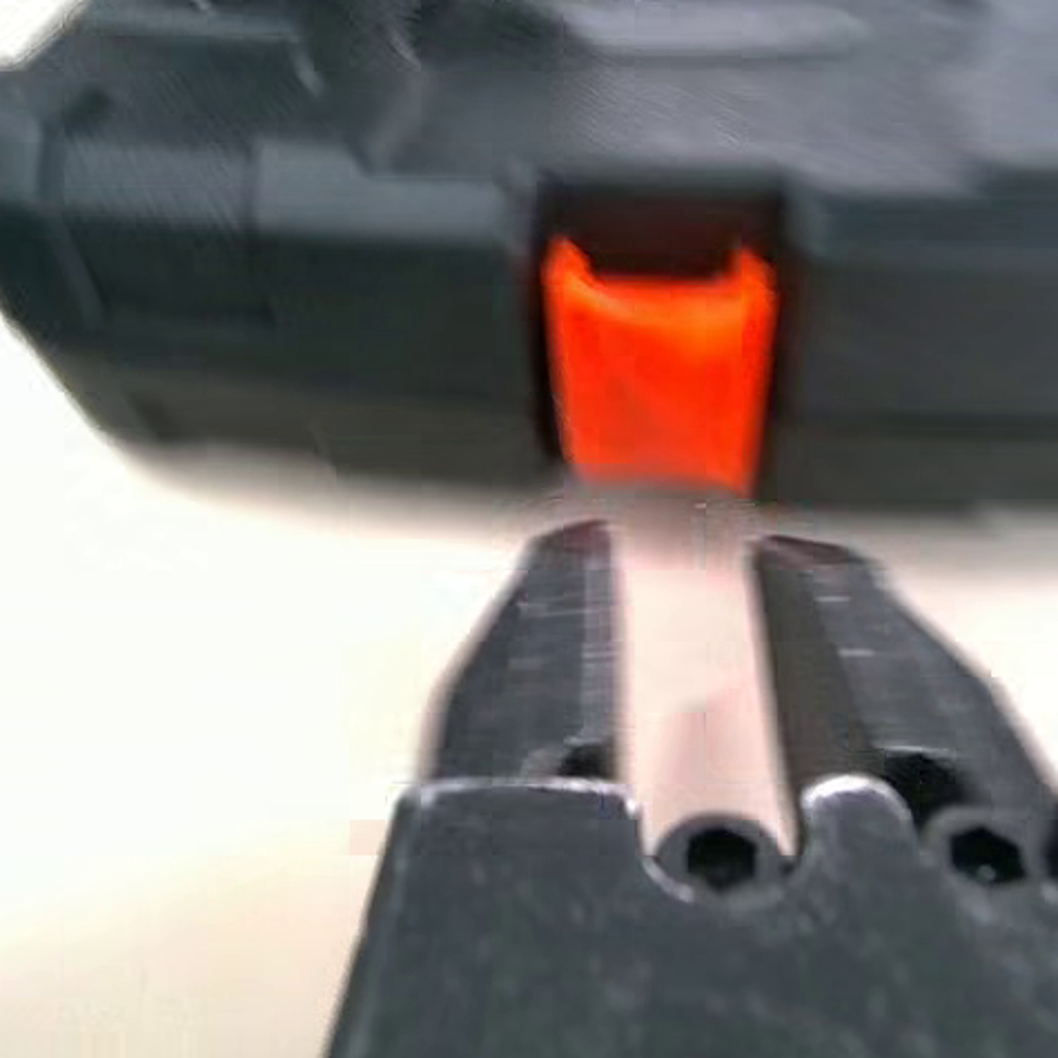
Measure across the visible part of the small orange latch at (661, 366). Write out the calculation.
Physical size ≈ 3.1 cm
Opposite edges: (552, 360), (770, 373)
Size in the image = √((770 - 552)² + (373 - 360)²) = 218 px
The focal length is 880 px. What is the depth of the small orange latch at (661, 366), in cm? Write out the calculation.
Distance = focal length × physical size / size in the image = 880 × 3.1 / 218 = 12.5 cm
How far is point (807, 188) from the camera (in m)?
0.11
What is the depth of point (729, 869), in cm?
6.1
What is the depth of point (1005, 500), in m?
0.14
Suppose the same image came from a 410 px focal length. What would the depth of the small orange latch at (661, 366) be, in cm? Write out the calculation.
Distance = focal length × physical size / size in the image = 410 × 3.1 / 218 = 5.8 cm
